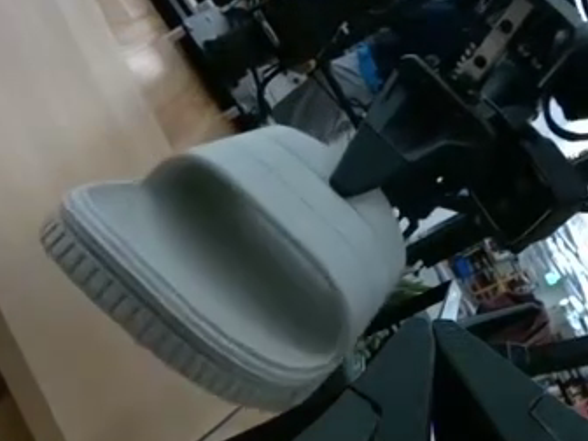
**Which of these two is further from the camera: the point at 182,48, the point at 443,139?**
The point at 182,48.

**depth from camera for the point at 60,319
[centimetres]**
25.2 cm.

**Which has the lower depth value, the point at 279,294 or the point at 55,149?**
The point at 279,294.

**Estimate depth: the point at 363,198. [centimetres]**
25.5 cm.

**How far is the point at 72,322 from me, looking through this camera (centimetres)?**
25.7 cm.

